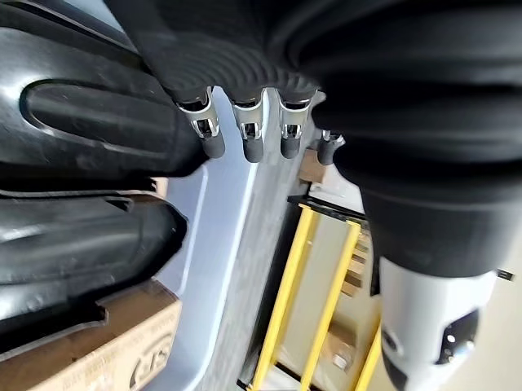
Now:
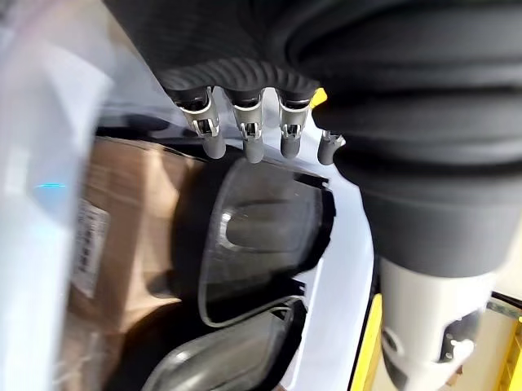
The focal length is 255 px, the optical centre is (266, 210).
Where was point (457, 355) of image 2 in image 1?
on the gripper
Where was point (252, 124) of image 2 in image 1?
on the gripper
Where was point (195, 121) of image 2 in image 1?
on the gripper
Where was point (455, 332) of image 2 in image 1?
on the gripper
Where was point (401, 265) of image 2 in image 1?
on the gripper
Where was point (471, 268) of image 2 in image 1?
on the gripper
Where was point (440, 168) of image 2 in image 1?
on the gripper
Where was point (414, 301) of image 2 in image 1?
on the gripper
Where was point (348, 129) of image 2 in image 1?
on the gripper
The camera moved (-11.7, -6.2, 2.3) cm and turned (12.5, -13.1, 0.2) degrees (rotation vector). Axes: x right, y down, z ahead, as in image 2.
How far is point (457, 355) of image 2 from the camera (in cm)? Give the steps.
In image 1: it moves with the camera, so can't triangulate
Estimated depth ≈ 6.6 cm
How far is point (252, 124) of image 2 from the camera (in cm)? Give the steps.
In image 1: it moves with the camera, so can't triangulate
Estimated depth ≈ 15.0 cm
